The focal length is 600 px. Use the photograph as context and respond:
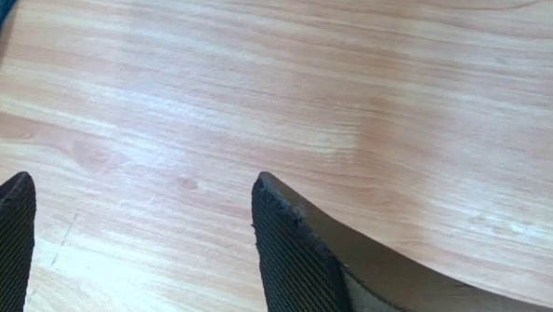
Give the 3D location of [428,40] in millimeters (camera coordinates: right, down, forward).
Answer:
(56, -44, 241)

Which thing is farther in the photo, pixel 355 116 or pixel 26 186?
pixel 355 116

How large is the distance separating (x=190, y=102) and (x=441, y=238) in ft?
0.379

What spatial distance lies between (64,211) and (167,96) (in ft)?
0.270

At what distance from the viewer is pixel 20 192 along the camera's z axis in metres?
0.121

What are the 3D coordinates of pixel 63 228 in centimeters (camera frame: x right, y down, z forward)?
(-10.6, 3.7, 29.0)

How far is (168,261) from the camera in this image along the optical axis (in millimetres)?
284

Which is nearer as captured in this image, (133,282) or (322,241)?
(322,241)

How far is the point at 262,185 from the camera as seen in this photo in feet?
0.450

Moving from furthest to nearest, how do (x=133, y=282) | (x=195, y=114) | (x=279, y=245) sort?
1. (x=133, y=282)
2. (x=195, y=114)
3. (x=279, y=245)

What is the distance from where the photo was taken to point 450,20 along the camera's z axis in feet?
0.779

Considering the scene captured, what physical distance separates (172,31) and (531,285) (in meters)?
0.174

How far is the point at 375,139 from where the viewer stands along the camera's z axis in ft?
0.832

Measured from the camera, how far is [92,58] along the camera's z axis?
10.42 inches

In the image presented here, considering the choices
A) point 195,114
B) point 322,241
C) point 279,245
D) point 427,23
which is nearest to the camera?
point 322,241

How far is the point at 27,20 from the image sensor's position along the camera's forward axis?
0.871ft

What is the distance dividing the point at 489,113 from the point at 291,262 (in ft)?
0.513

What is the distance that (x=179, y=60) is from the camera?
0.258m

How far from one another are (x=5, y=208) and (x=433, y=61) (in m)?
0.179

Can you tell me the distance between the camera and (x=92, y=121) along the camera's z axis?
10.73 inches

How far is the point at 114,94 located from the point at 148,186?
4.6 centimetres

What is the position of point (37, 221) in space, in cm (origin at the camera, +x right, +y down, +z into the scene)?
(-12.1, 3.4, 29.1)

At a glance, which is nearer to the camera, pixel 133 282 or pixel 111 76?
pixel 111 76
